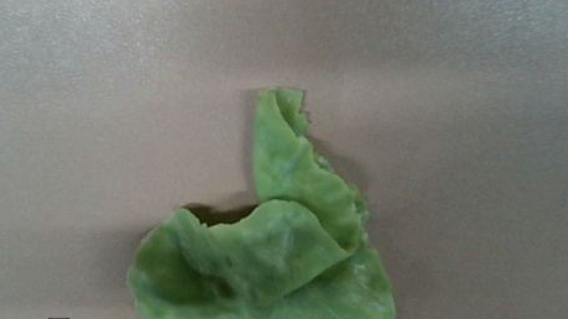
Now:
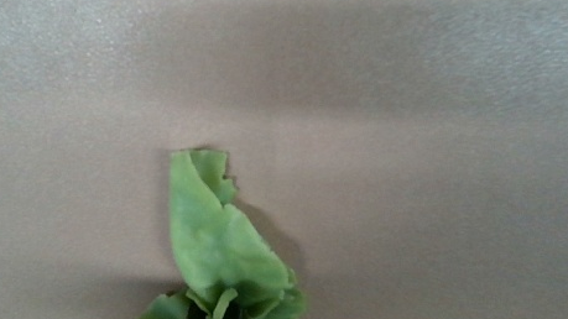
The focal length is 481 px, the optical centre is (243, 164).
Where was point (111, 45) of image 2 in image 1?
[175, 12]
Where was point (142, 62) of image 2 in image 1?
[201, 24]
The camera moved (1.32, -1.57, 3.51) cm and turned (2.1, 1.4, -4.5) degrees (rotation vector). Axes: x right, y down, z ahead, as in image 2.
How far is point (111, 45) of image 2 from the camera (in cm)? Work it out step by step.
Match in image 1: (175, 12)
Lens distortion: small
With the camera's turn undone = (175, 12) rotated by (-2.1, -1.4, 4.5) degrees = (175, 25)
Shift in x = 175 − 111 = 64 px
Pixels from centre = 175 − 243 = -68 px
Depth = (focal length × move right − pixels from centre × move ahead) / shift = (481 × 1.32 − (-68) × 3.51) / 64 = (634.92 − (-238.68)) / 64 = 873.6 / 64 = 13.7 cm
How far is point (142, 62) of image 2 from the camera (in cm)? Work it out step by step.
Match in image 1: (201, 24)
Lens distortion: small
With the camera's turn undone = (201, 24) rotated by (-2.1, -1.4, 4.5) degrees = (200, 39)
Shift in x = 200 − 142 = 58 px
Pixels from centre = 200 − 243 = -43 px
Depth = (focal length × move right − pixels from centre × move ahead) / shift = (481 × 1.32 − (-43) × 3.51) / 58 = (634.92 − (-150.93)) / 58 = 785.85 / 58 = 13.5 cm
